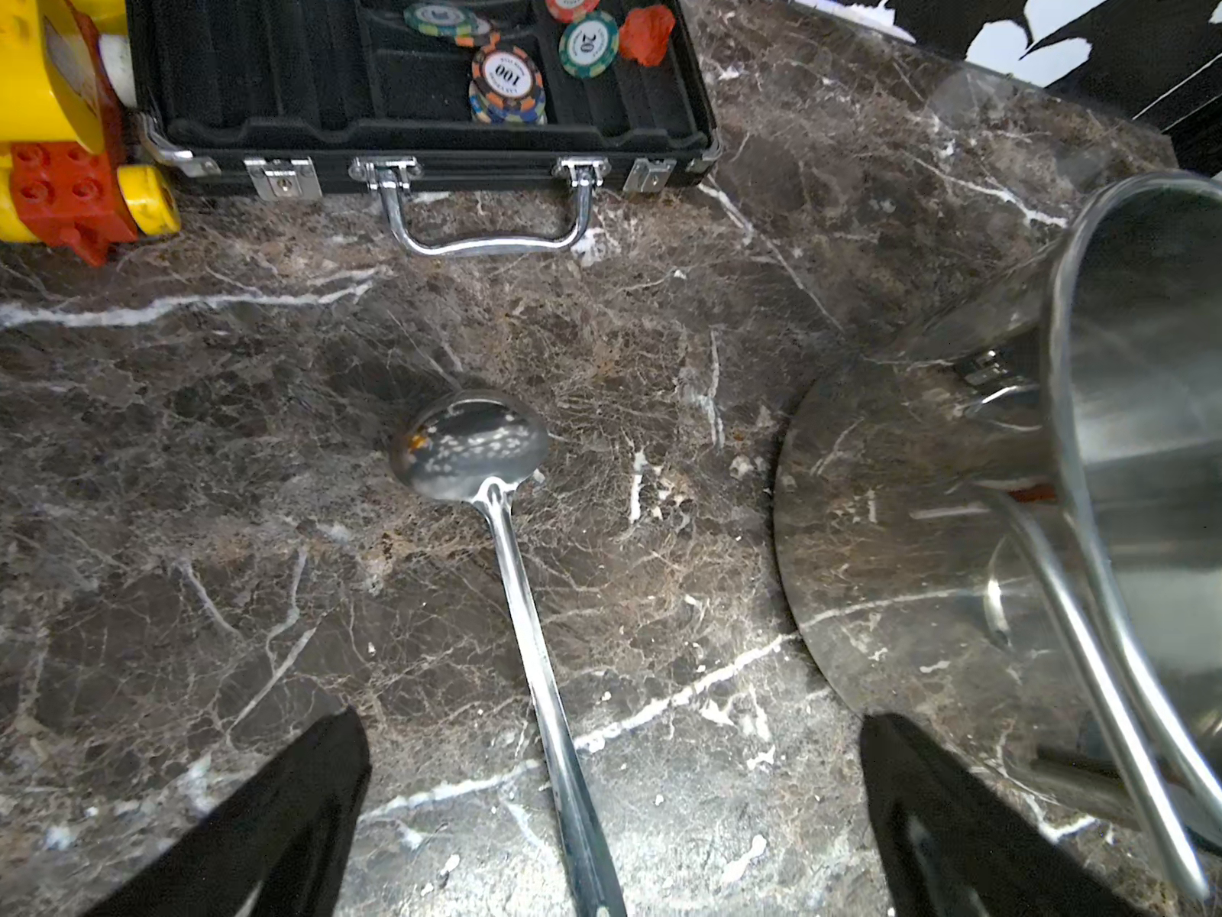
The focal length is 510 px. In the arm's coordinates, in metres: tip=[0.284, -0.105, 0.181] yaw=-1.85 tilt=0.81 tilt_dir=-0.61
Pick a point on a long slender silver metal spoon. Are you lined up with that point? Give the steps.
Long slender silver metal spoon: pixel (522, 603)
Where the gripper would land if it went straight down: (499, 657)
Gap right in the picture: about 0.008 m
Gap up in the picture: about 0.023 m
Picture right, in the arm's axes = (cos(yaw), sin(yaw)) = (cos(-1.85), sin(-1.85)) = (-0.276, -0.961)
Picture up, in the arm's axes = (-sin(yaw), cos(yaw)) = (0.961, -0.276)
Move = gap right * picture right + gap up * picture up = 0.008 * (-0.276, -0.961) + 0.023 * (0.961, -0.276) = (0.020, -0.014) m
New position = tip + move = (0.284, -0.105) + (0.020, -0.014) = (0.304, -0.119) m
Distance to move = sqrt(0.020^2 + (-0.014)^2) = 0.024 m
Lined up (within 0.02 m)? 0.024 >= 0.02, so no
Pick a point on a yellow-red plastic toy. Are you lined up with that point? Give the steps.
Yellow-red plastic toy: pixel (25, 120)
Where the gripper would land if it went straight down: (499, 657)
Gap right in the picture: about -0.188 m
Gap up in the picture: about 0.182 m
Picture right, in the arm's axes = (cos(yaw), sin(yaw)) = (cos(-1.85), sin(-1.85)) = (-0.276, -0.961)
Picture up, in the arm's axes = (-sin(yaw), cos(yaw)) = (0.961, -0.276)
Move = gap right * picture right + gap up * picture up = -0.188 * (-0.276, -0.961) + 0.182 * (0.961, -0.276) = (0.227, 0.130) m
New position = tip + move = (0.284, -0.105) + (0.227, 0.130) = (0.511, 0.025) m
Distance to move = sqrt(0.227^2 + 0.130^2) = 0.262 m
Lined up (within 0.02 m)? 0.262 >= 0.02, so no
